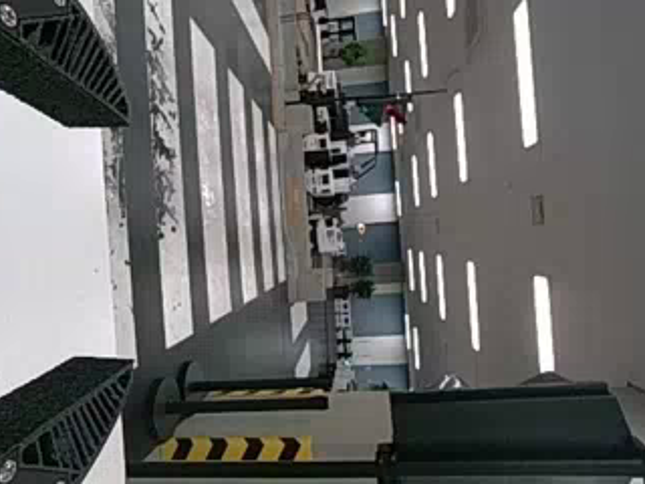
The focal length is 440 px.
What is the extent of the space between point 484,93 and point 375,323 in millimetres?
9561

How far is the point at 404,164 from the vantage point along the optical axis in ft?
39.17

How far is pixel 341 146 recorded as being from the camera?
1006.8 centimetres

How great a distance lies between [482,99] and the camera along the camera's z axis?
17.477 ft

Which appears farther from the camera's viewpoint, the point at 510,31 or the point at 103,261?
the point at 510,31

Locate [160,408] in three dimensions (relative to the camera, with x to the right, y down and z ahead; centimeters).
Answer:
(-83.5, 85.5, 219.2)

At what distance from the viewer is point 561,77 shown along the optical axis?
11.127 ft

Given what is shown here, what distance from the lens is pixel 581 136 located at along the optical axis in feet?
10.38

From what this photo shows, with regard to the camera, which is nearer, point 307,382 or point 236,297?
point 307,382

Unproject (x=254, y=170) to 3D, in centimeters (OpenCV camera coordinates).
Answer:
(-76.3, -80.2, 487.1)

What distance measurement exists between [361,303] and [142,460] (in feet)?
39.38

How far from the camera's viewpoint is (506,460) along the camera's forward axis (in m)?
1.39

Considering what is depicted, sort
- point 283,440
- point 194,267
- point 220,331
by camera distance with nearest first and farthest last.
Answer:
point 283,440 < point 194,267 < point 220,331

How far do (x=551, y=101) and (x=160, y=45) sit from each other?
2955 mm

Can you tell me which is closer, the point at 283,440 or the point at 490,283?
the point at 283,440

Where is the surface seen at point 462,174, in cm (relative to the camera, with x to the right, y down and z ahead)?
(200.1, -97.3, 643.8)

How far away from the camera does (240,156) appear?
429.2cm

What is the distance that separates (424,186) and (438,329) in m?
3.02

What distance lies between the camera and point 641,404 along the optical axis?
2.48 metres

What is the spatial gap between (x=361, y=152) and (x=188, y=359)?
11.08 meters

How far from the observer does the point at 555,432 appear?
4.692ft

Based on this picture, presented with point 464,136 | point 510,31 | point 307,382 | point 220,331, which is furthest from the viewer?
point 464,136

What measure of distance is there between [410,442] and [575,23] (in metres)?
3.11
